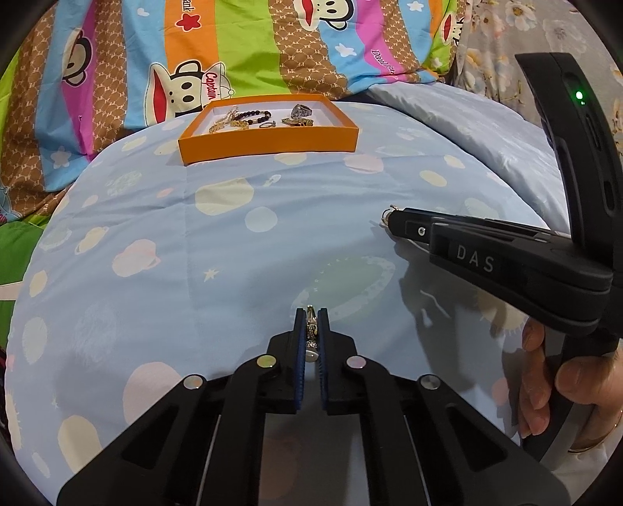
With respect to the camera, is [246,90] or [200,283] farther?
[246,90]

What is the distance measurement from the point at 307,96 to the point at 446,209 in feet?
1.090

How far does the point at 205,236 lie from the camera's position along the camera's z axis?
0.166m

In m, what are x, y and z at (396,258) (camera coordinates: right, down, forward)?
(0.060, 0.004, 0.160)

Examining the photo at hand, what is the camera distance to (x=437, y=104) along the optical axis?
423 millimetres

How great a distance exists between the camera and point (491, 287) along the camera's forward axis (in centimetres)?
6.4

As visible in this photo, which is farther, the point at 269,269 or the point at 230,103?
the point at 230,103

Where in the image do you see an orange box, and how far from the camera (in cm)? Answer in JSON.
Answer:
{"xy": [269, 146], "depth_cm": 24.7}

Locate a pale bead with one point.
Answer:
(310,331)

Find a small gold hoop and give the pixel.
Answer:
[386,213]

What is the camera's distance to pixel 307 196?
20.1 cm

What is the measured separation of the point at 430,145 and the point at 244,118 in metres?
0.306

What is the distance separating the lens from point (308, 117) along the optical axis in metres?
0.357

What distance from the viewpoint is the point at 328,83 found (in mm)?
471

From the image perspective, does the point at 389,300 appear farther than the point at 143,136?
No

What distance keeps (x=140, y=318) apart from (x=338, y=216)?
6.37 inches

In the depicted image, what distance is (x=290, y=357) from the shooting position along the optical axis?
0.078 metres

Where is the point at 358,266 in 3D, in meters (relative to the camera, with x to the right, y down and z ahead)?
(0.031, 0.009, 0.154)

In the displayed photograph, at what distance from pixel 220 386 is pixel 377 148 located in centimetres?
30.4

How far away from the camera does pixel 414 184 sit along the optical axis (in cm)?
22.9
